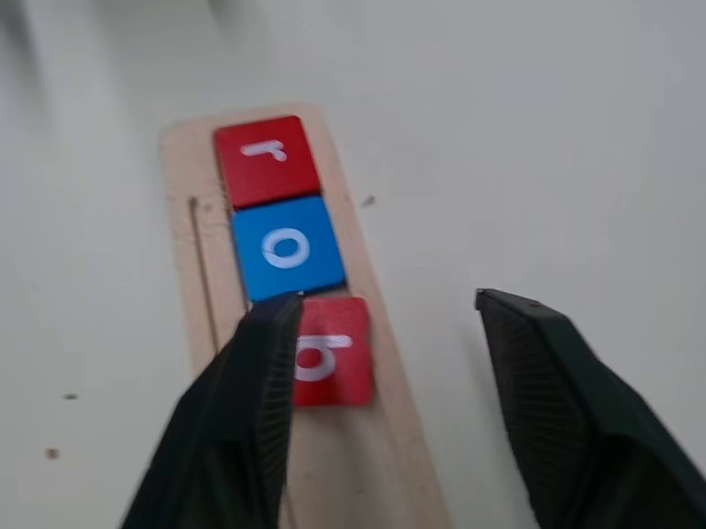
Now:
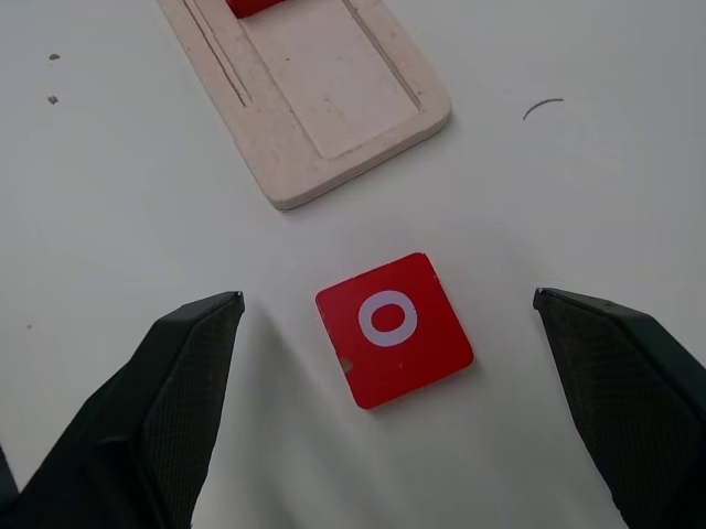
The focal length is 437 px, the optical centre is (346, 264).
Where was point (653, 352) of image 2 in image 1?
on the gripper
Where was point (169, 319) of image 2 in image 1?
on the gripper
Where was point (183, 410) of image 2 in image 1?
on the gripper
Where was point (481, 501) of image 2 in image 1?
out of view
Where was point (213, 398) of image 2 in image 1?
on the gripper
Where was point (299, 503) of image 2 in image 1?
out of view
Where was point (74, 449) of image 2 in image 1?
on the gripper
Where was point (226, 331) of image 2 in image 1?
on the gripper
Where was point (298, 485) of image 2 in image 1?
out of view
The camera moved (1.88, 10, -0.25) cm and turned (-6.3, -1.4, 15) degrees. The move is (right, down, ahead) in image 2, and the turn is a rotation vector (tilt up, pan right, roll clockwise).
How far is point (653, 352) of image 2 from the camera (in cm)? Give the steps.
Match in image 1: it moves with the camera, so can't triangulate
Estimated depth ~ 6.6 cm
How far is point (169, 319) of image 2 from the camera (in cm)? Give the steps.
Match in image 1: it moves with the camera, so can't triangulate
Estimated depth ~ 7.6 cm
